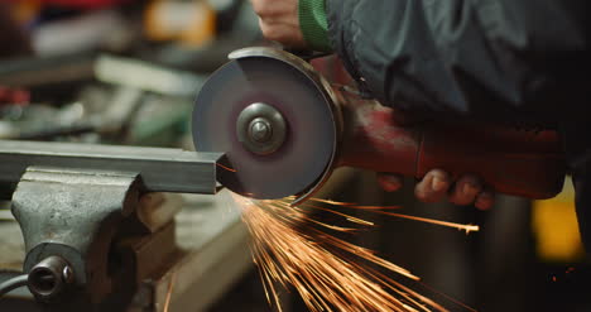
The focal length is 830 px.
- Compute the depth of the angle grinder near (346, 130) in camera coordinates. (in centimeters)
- 71.6 cm.
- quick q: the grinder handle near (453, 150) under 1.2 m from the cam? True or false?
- True.
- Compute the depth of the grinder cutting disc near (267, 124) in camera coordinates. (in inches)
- 27.5 in.
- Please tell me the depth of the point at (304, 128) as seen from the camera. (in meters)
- 0.704 m.
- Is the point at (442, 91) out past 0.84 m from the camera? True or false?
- False.
